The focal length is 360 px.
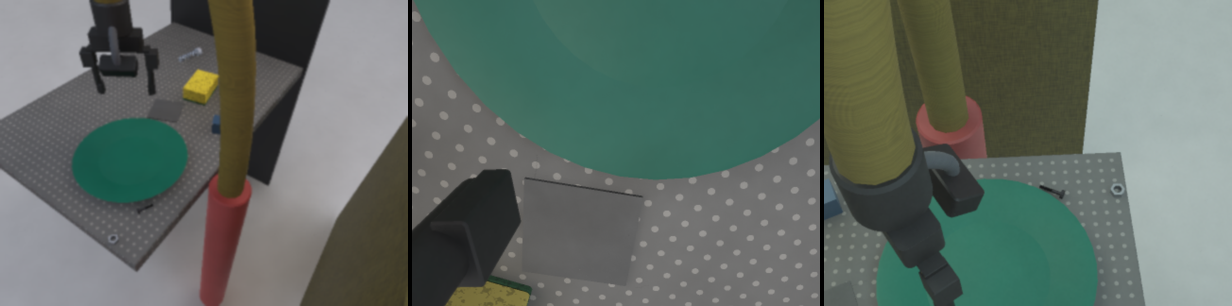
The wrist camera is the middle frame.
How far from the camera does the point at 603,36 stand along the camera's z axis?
207mm

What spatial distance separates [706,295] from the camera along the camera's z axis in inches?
10.89

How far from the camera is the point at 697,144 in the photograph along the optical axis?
214mm

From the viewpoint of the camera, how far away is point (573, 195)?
250 millimetres

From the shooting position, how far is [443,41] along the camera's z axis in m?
0.203

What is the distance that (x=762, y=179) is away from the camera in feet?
0.766

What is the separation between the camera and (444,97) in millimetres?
235

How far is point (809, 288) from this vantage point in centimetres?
26.4
